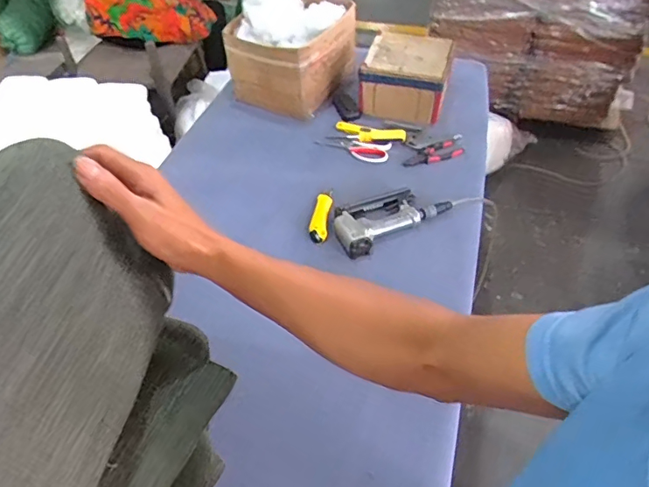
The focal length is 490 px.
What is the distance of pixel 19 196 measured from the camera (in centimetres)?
31.2

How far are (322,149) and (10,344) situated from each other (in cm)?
100.3

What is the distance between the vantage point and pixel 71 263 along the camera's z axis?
1.130 feet

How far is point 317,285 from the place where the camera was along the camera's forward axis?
0.428 metres

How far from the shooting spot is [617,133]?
2.176 meters

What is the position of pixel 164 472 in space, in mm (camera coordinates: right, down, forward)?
(-133, 191, 411)

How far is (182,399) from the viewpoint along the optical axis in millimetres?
426

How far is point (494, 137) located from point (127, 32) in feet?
5.745

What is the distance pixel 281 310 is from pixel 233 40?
40.97 inches

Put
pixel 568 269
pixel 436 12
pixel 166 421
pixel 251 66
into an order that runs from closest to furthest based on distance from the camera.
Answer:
pixel 166 421, pixel 251 66, pixel 568 269, pixel 436 12

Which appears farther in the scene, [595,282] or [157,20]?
[157,20]

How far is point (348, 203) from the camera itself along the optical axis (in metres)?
1.094

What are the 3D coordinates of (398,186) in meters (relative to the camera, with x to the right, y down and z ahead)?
(0.167, -0.129, 1.110)

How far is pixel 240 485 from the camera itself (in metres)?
0.647

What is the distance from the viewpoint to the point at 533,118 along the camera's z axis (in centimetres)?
225.2

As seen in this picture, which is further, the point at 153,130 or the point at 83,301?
the point at 153,130

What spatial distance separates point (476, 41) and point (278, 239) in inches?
63.70

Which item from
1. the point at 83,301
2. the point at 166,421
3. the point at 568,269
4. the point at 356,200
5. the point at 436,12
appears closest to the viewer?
the point at 83,301

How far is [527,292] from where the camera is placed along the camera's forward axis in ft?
6.274

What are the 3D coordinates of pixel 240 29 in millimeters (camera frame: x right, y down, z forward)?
(-218, -553, 1272)

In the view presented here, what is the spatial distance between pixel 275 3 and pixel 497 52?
45.63 inches

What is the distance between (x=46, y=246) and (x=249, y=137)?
1.071 meters

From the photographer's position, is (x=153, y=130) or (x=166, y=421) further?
(x=153, y=130)
